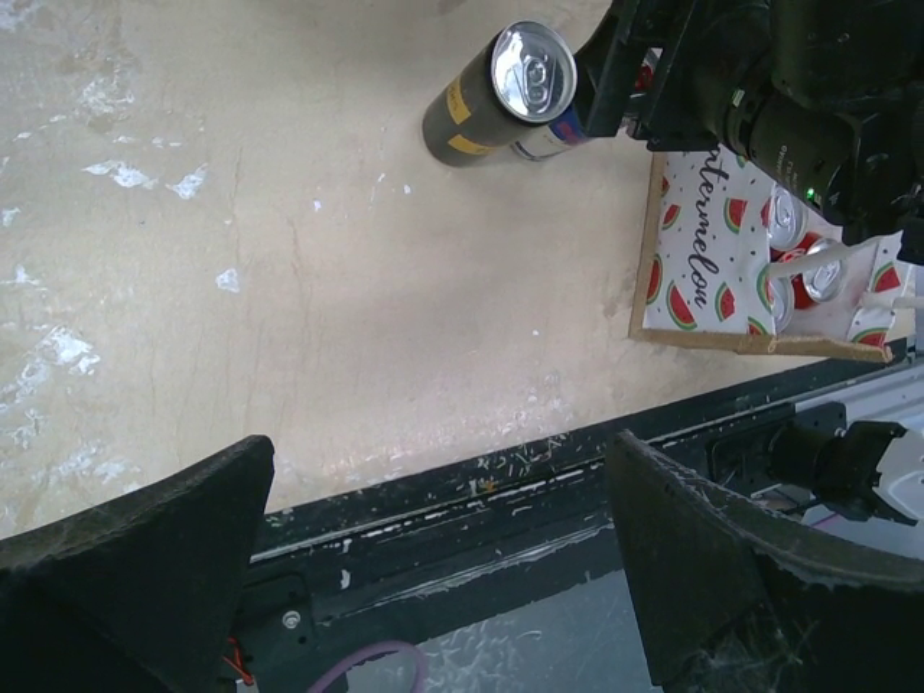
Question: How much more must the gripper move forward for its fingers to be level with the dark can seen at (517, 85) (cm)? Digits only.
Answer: 24.1

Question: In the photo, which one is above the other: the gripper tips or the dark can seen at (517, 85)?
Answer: the dark can seen at (517, 85)

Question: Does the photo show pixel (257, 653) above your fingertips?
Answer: no

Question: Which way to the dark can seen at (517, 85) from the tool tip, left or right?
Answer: right

